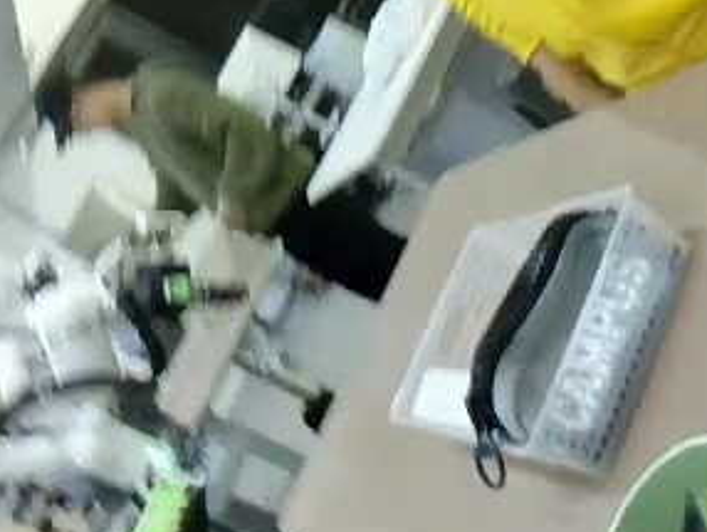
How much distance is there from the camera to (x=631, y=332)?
0.606 metres

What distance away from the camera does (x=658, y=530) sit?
30.7cm

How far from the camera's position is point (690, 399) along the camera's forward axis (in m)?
0.626

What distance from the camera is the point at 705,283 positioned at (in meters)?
0.685

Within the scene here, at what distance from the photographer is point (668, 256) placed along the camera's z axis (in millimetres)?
628

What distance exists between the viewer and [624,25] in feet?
2.670

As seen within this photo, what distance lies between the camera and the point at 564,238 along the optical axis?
0.646m
